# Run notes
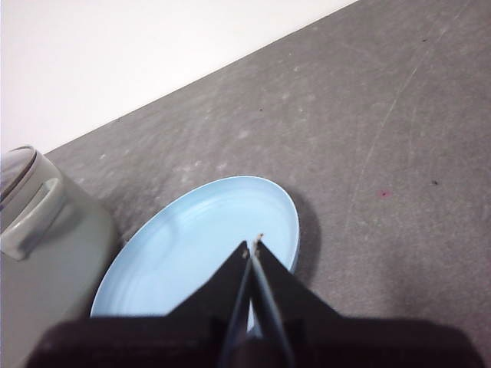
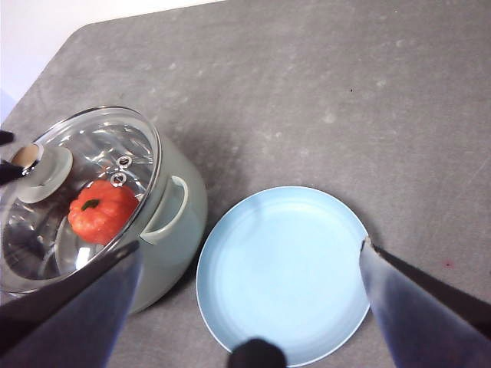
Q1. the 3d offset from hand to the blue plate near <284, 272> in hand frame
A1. 3.8 centimetres to the right, 16.5 centimetres down and 21.5 centimetres forward in the hand's frame.

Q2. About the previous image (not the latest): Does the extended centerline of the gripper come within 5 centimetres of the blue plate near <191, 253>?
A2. No

